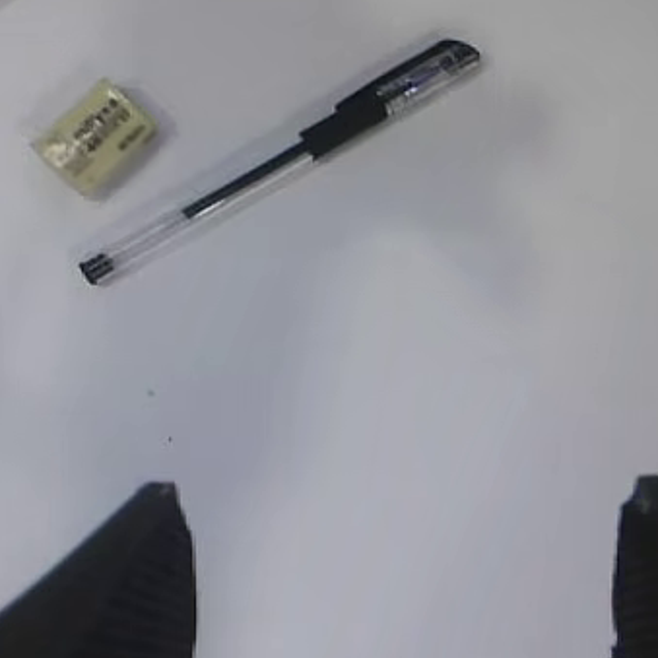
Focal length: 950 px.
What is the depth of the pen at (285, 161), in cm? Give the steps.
Physical span ≈ 14.9 cm
Edges: (89, 281), (472, 47)
Span in pixels = √((472 - 89)² + (281 - 47)²) = 449 px
Distance = focal length · physical span / span in pixels = 950 · 14.9 / 449 = 31.5 cm
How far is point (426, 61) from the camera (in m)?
0.33
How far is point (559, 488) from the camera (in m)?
0.33
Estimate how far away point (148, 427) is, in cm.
30.8
